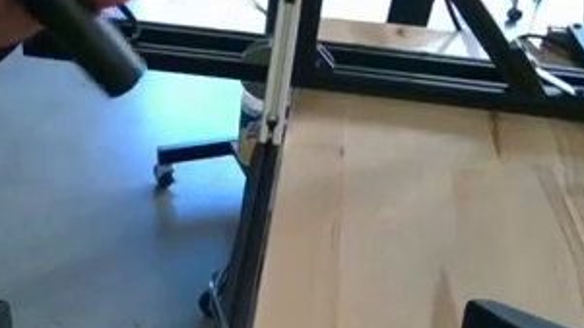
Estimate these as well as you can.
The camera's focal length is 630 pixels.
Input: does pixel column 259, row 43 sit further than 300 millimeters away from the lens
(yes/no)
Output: yes
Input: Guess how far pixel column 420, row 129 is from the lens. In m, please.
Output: Roughly 0.605 meters from the viewpoint.
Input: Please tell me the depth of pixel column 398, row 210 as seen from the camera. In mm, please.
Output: The camera is 499 millimeters from pixel column 398, row 210.
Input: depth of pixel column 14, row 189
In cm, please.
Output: I'd estimate 174.0 centimeters.
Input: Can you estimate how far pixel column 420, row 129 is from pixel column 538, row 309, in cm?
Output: About 22.0 centimeters.
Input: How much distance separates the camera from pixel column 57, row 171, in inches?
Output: Looks like 71.9 inches.
